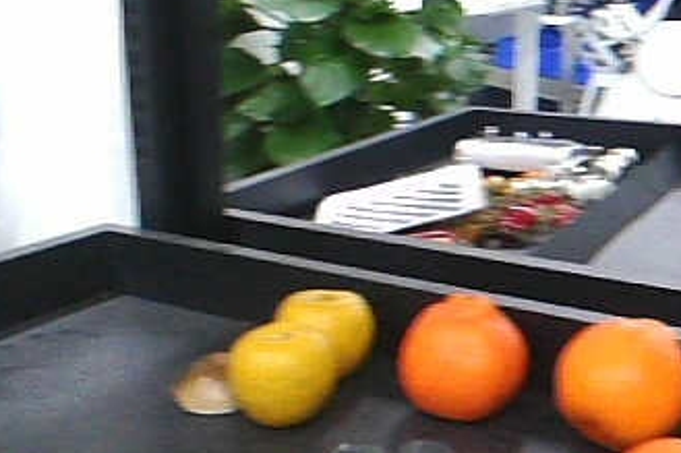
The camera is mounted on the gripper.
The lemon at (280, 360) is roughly 7.9 cm across.
